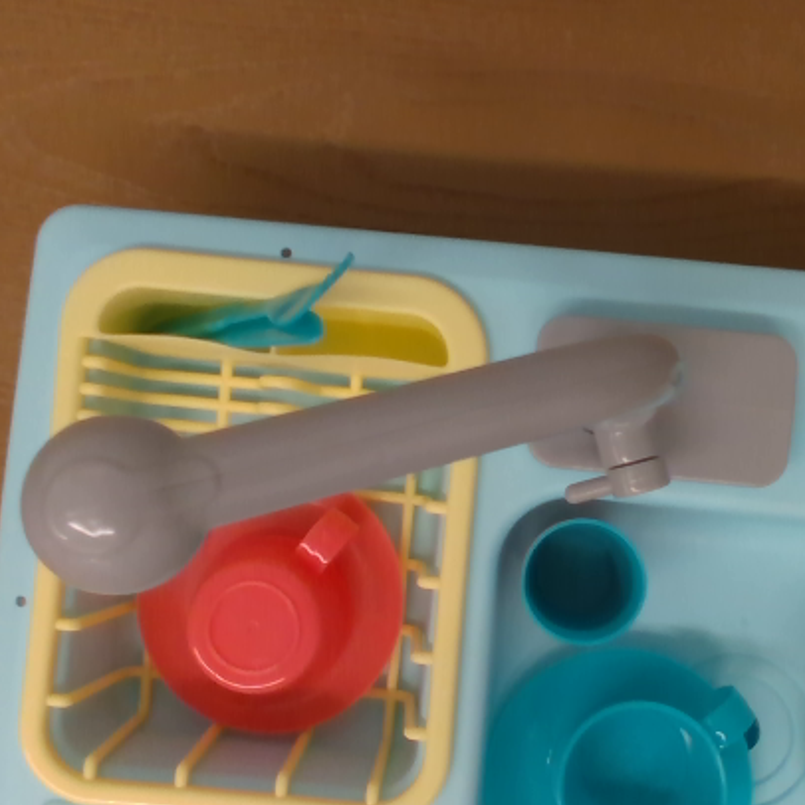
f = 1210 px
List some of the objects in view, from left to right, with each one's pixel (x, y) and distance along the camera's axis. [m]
gray toy faucet: [112, 504]; 0.208 m
red cup: [282, 621]; 0.408 m
teal plastic spoon: [288, 320]; 0.375 m
teal cup: [583, 581]; 0.451 m

